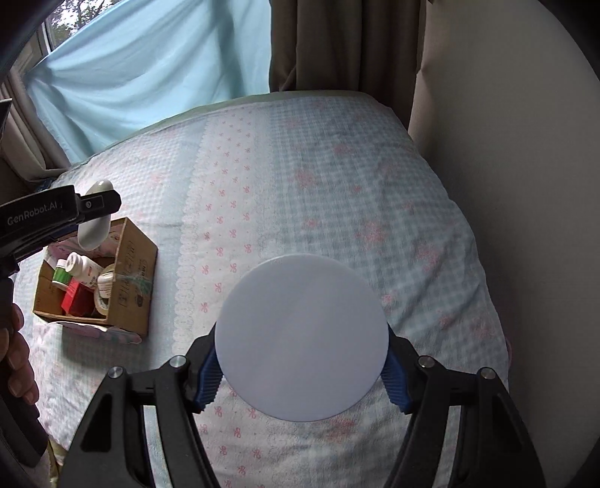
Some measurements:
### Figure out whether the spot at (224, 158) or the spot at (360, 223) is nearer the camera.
The spot at (360, 223).

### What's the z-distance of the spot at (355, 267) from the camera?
328 millimetres.

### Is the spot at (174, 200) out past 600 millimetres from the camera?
No.

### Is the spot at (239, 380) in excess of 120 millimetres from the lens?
No.

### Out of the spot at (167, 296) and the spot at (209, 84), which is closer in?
The spot at (167, 296).

